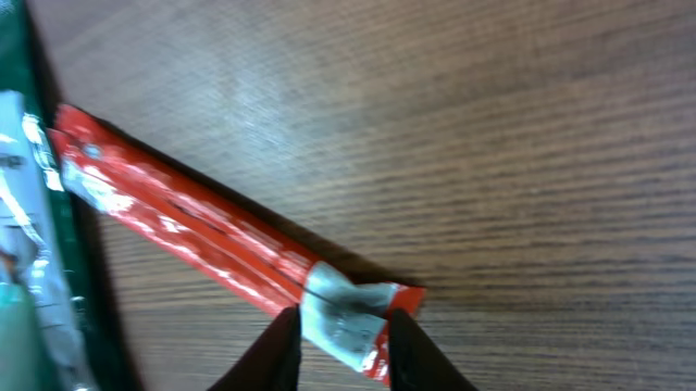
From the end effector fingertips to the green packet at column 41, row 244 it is 13 centimetres.
